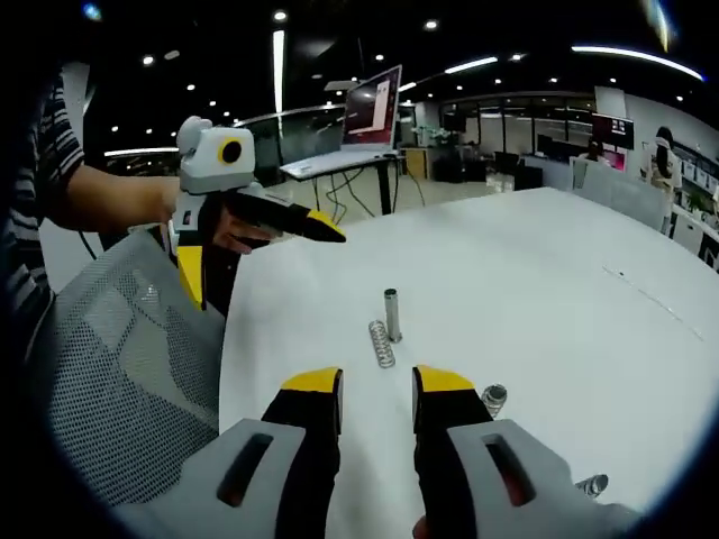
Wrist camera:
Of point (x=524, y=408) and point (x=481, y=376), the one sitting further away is point (x=481, y=376).
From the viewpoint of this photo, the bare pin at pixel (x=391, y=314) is 21.0 centimetres away.
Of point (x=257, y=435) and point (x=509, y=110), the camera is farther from point (x=509, y=110).
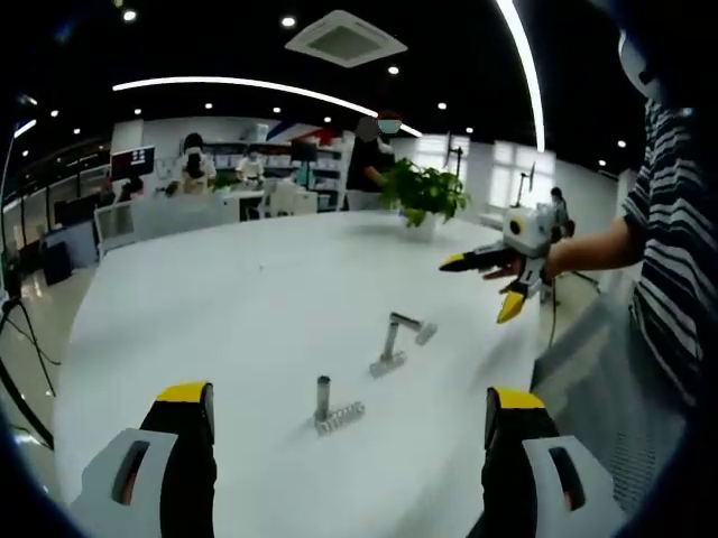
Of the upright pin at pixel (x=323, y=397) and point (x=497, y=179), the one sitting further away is point (x=497, y=179).
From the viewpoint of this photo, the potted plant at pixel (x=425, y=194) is 85.8 centimetres away.
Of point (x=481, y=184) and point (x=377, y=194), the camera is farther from point (x=481, y=184).
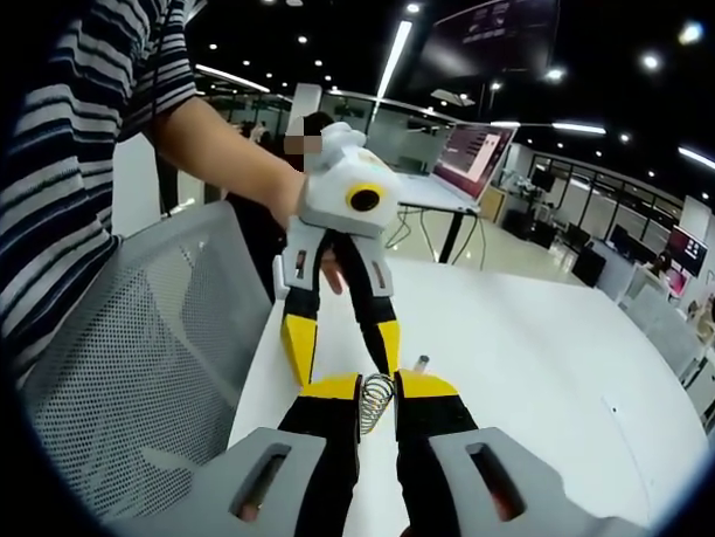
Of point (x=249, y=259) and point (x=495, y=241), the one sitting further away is point (x=495, y=241).
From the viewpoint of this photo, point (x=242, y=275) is 31.5 centimetres away.
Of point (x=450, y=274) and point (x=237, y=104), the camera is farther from point (x=237, y=104).
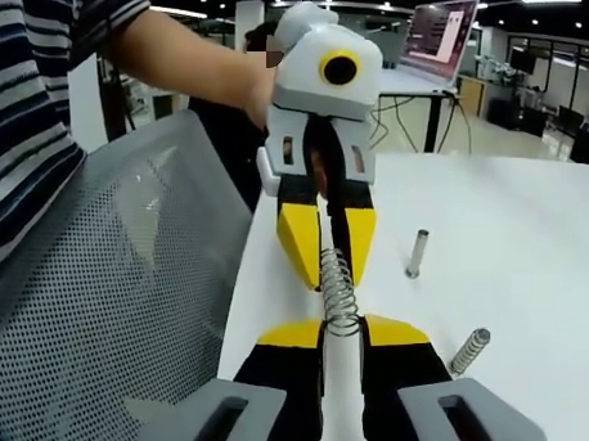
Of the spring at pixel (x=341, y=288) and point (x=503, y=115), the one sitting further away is point (x=503, y=115).
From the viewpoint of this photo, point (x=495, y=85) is 358.2 centimetres away.
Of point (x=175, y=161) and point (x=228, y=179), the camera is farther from point (x=228, y=179).
